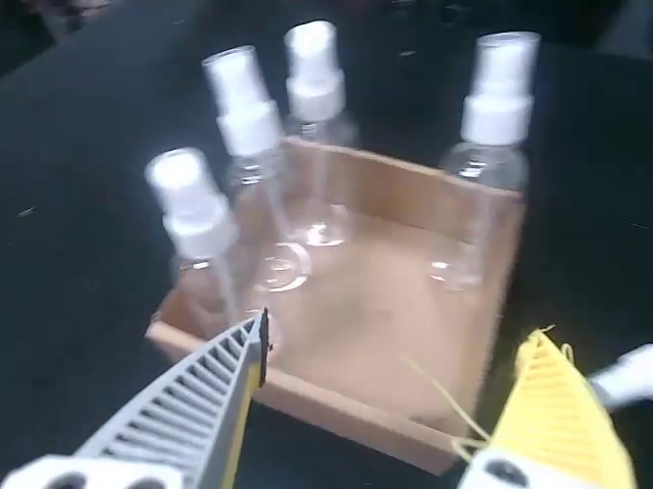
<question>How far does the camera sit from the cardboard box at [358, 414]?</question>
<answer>0.220 m.</answer>
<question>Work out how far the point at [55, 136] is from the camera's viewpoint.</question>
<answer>0.451 m.</answer>
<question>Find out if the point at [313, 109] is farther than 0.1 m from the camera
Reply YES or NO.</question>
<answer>YES.</answer>
